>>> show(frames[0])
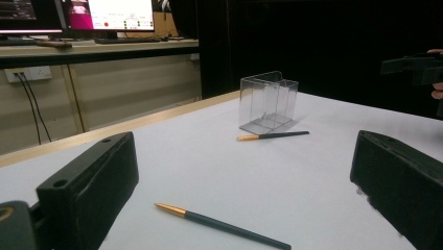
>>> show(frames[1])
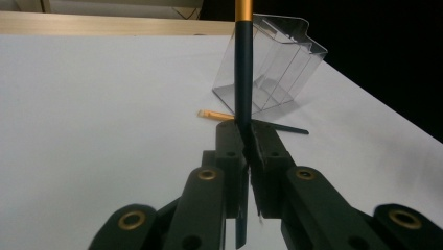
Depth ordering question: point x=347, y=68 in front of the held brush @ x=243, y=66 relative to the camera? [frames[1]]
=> No
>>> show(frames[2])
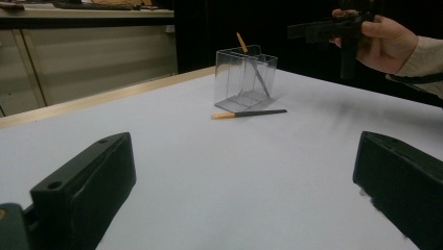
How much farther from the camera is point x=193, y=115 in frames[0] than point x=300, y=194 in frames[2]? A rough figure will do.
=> 28 cm
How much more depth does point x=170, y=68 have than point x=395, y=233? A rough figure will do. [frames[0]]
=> 158 cm
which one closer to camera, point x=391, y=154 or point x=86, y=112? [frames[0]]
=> Point x=391, y=154
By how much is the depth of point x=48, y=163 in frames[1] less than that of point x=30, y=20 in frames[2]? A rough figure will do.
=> 67 cm
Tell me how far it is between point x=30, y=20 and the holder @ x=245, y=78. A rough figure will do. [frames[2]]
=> 92 cm
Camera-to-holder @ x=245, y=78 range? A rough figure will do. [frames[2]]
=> 37 cm
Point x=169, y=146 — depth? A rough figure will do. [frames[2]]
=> 30 cm
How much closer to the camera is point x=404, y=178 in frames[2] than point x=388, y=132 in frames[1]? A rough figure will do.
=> 31 cm
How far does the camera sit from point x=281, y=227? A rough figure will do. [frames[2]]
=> 20 cm
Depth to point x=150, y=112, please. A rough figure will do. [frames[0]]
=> 177 cm
